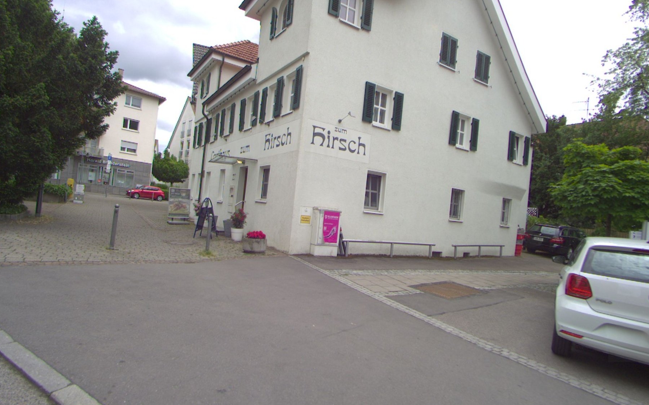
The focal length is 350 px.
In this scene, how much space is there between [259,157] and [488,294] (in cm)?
777

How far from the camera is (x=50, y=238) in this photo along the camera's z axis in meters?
7.46

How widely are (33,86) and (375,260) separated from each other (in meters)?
9.44

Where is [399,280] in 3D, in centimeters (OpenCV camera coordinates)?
(162, 164, 769)

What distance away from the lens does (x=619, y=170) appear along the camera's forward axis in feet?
25.2

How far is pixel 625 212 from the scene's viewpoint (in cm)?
743

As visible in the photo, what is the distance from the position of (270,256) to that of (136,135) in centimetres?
3894

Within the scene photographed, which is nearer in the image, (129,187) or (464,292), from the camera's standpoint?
(464,292)

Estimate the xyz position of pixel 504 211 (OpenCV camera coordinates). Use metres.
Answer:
(7.48, 0.36, 14.87)

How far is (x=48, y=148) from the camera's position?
8.71 metres

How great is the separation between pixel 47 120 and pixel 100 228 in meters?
3.20

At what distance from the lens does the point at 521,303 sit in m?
6.93

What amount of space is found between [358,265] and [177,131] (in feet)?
176

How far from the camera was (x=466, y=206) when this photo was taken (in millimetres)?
13000

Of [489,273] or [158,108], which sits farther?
[158,108]

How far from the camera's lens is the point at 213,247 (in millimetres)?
9321

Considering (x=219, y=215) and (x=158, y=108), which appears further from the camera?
(x=158, y=108)

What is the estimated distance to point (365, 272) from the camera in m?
8.19

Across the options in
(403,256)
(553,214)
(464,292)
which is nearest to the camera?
(464,292)

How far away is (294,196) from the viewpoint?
30.8 feet

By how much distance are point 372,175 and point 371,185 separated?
0.31 m

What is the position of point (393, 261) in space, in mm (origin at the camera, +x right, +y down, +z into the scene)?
(1997, 1653, 10281)

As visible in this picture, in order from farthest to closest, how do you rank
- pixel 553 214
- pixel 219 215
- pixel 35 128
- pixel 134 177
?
pixel 134 177
pixel 553 214
pixel 219 215
pixel 35 128
